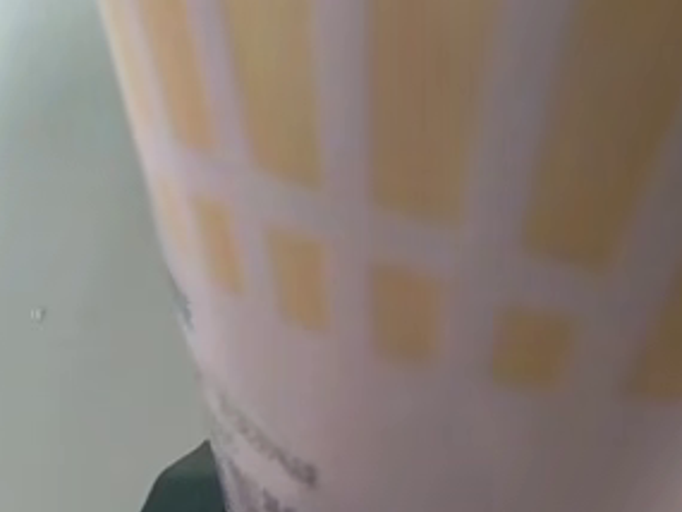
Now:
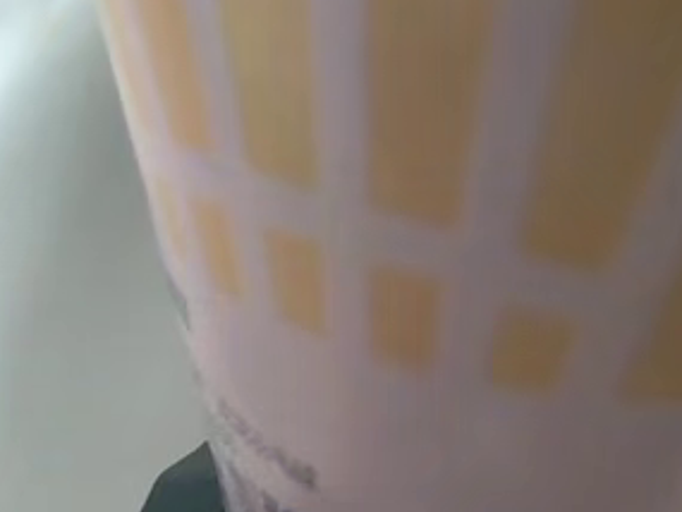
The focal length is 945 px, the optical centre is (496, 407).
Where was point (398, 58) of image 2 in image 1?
moved
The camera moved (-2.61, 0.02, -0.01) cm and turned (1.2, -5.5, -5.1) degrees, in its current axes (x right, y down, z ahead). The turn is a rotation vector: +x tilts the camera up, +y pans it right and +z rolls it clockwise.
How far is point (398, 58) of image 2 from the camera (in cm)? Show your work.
Same point in image 1: it moved, so can't triangulate
Estimated depth ≈ 4.4 cm
